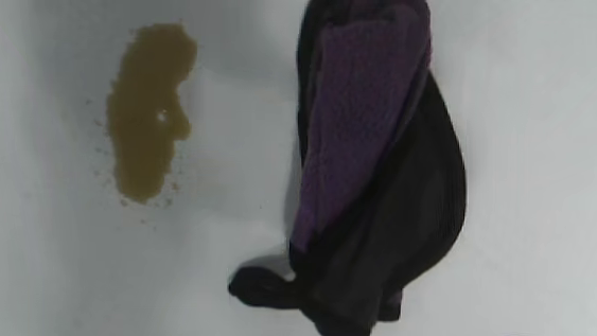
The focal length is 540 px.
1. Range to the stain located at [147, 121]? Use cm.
The depth is 23.7 cm.
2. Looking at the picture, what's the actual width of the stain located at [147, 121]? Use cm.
Approximately 3.6 cm.
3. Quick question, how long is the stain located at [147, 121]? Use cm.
7.7 cm or so.
